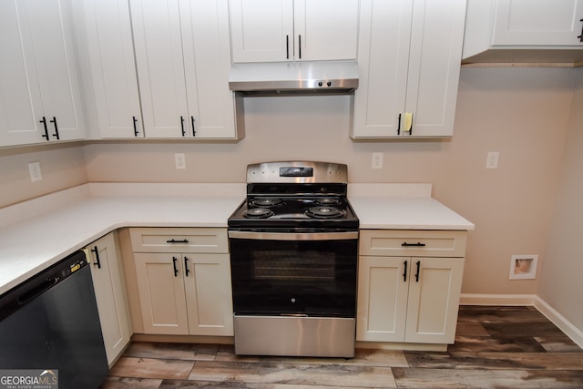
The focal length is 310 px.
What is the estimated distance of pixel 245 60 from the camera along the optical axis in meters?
1.90

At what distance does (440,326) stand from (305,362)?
0.86 meters

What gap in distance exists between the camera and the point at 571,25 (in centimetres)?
162

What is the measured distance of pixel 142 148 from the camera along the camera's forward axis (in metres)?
2.38

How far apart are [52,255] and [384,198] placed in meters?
2.00

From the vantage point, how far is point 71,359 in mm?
1448

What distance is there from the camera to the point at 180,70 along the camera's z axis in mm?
1948

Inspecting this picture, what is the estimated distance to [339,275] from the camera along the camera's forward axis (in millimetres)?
1814

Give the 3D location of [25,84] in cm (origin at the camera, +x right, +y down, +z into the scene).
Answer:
(-138, -57, 162)

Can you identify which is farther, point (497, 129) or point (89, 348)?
point (497, 129)

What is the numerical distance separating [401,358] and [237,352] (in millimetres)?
1035

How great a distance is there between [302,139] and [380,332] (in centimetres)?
140

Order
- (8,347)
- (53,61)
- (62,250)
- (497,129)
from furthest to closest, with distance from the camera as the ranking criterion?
1. (497,129)
2. (53,61)
3. (62,250)
4. (8,347)

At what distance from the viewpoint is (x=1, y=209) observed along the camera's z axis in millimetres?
1771

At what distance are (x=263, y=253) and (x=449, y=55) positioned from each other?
5.28ft

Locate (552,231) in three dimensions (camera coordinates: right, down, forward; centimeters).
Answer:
(193, 28, 231)

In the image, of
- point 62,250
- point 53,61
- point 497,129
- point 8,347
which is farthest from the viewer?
point 497,129

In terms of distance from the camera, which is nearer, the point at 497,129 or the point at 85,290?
the point at 85,290

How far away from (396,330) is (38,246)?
6.57ft

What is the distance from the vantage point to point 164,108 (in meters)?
2.01

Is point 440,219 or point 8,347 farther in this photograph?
point 440,219

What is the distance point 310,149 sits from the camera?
2.32 metres

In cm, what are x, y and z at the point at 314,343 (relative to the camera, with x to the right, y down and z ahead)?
(14, 91, 191)
